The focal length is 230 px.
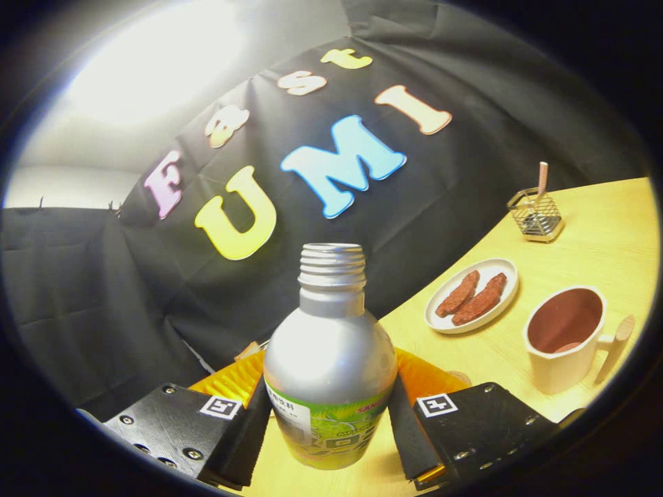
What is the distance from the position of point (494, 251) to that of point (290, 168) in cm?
65.2

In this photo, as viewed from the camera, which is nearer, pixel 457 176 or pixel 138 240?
pixel 457 176

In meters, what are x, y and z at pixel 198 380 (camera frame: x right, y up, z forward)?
(-0.536, -0.602, 0.638)

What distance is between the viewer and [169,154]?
78.0cm

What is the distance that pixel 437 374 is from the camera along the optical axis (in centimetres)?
9.0

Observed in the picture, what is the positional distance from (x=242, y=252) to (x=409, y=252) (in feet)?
1.73

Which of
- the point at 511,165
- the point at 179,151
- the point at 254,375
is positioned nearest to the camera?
the point at 254,375

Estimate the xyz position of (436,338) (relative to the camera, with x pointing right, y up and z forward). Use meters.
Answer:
(0.165, -0.160, 0.301)

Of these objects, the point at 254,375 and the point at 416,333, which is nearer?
the point at 254,375

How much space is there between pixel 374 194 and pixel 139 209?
3.570 ft

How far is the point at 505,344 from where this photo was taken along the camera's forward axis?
7.44 inches

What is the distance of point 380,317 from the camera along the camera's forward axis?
0.65 metres

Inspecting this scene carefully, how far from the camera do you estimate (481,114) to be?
1.861ft

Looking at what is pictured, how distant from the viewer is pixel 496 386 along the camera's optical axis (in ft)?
0.19

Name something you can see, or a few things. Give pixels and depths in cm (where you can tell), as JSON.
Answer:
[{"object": "ribbed orange coaster", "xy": [425, 375], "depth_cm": 9.1}, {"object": "side handle", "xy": [616, 349]}, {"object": "small wire holder", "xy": [535, 216]}]

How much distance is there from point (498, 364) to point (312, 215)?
2.042 ft

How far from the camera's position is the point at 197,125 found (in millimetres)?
755

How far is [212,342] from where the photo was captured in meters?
0.75
